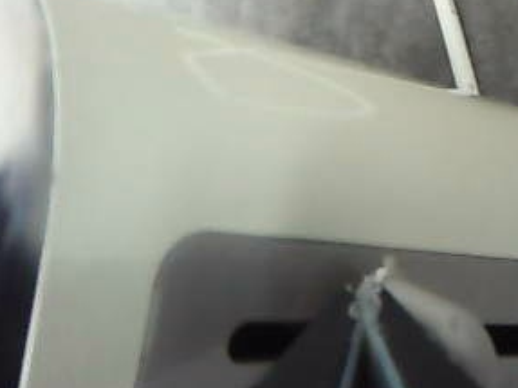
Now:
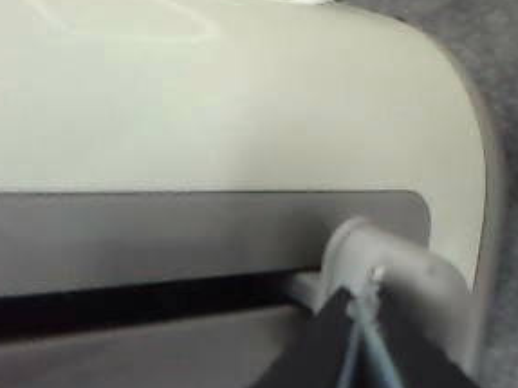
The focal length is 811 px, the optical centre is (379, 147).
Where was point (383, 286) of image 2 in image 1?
on the gripper
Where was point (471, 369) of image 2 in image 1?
out of view
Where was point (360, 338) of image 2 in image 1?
on the gripper
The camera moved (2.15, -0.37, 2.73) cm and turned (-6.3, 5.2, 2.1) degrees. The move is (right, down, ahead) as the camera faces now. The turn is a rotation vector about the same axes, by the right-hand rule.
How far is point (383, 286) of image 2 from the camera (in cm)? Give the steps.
Match in image 1: it moves with the camera, so can't triangulate
Estimated depth ≈ 13.6 cm
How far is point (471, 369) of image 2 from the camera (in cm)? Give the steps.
Match in image 1: out of view, so can't triangulate
Estimated depth ≈ 20.6 cm
